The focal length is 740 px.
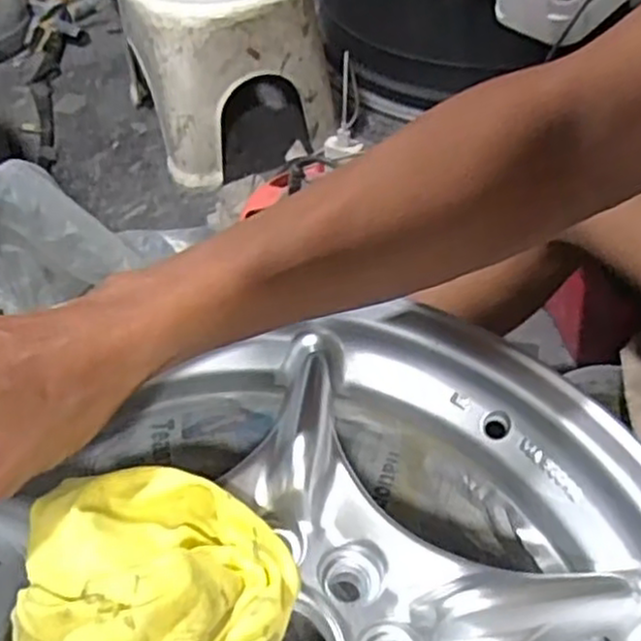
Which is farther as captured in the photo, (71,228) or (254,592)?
(71,228)

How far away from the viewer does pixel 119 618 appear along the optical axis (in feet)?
0.83

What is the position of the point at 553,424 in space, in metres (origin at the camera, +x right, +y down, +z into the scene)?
(0.124, 0.056, 0.394)

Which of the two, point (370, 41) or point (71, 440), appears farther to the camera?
point (370, 41)

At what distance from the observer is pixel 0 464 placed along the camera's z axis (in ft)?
0.94

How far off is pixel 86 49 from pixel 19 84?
4.73 inches

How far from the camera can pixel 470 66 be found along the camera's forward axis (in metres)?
0.98

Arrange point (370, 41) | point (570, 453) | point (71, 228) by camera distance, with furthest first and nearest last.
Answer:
point (370, 41), point (71, 228), point (570, 453)

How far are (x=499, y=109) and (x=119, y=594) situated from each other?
264 mm

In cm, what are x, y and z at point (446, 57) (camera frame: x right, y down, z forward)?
(16.6, -34.5, 98.1)

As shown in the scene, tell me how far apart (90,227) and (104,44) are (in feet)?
1.99

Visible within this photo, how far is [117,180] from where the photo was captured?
0.99m

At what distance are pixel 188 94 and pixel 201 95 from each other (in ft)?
0.05

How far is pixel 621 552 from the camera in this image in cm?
35.7

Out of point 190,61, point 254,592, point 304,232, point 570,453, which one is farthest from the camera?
point 190,61

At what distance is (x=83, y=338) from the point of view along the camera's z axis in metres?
0.31

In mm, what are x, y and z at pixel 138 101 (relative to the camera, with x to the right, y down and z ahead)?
(-268, -319, 1085)

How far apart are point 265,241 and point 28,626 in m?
0.18

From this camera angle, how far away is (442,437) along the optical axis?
429 mm

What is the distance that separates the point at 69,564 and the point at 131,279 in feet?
0.40

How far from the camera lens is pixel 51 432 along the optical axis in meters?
0.30

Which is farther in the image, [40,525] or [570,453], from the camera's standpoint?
[570,453]

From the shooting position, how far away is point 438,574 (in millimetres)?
325
